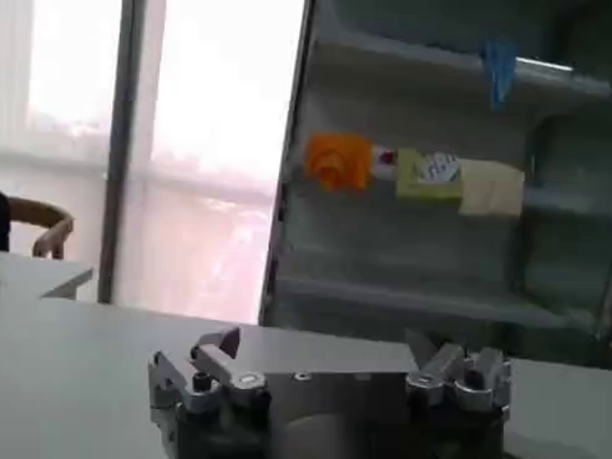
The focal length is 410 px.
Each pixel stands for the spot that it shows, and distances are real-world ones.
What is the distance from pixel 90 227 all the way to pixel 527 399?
68.86 inches

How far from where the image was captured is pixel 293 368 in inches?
20.75

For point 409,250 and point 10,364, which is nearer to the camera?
point 10,364

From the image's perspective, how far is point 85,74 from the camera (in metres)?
1.691

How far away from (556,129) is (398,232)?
66.9 centimetres

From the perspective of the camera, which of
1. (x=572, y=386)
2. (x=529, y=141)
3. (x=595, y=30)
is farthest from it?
(x=529, y=141)

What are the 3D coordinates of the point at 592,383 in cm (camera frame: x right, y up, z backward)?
(44.8, -24.1, -64.0)

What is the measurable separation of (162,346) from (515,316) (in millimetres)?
1088

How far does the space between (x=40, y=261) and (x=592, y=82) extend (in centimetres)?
152.1

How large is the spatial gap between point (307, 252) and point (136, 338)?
3.333 feet

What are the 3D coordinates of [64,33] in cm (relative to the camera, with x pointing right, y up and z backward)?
(-99.1, 80.4, -166.7)

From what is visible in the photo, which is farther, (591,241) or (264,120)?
(264,120)

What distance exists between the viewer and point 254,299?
5.802 ft

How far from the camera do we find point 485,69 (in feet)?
3.907

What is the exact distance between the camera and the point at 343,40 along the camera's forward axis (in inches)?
45.51

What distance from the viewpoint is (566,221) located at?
4.507 ft

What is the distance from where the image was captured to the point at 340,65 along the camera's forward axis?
4.427 ft

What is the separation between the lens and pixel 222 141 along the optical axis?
1.696 m

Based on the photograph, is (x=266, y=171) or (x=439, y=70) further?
(x=266, y=171)

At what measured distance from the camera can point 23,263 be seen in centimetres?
75.4

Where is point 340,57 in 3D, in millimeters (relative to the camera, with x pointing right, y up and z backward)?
(107, 530, -1278)

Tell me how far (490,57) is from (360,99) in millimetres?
477

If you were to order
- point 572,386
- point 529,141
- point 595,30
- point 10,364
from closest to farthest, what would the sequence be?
1. point 10,364
2. point 572,386
3. point 595,30
4. point 529,141
